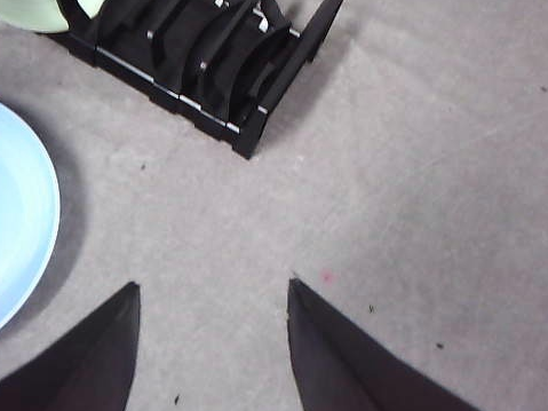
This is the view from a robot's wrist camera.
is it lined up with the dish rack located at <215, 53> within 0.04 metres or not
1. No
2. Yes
2

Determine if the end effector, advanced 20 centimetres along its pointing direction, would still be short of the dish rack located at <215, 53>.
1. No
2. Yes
2

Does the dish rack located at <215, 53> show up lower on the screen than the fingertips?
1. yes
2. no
2

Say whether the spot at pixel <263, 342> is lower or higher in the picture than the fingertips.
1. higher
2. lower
2

